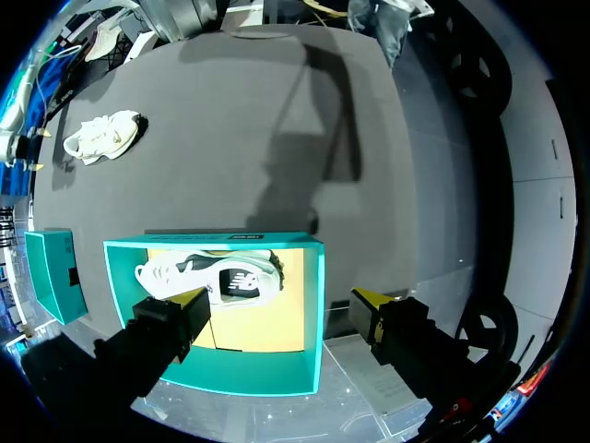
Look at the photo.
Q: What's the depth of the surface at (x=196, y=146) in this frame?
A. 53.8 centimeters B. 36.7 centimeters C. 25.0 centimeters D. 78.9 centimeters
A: B
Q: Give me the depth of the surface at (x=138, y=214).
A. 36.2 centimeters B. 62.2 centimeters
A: A
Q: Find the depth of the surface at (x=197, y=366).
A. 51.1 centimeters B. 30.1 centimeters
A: B
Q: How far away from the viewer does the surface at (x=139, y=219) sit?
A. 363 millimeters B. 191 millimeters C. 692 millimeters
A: A
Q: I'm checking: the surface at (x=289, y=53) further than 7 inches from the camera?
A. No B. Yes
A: B
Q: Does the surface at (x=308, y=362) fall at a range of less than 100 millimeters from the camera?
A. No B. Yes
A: A
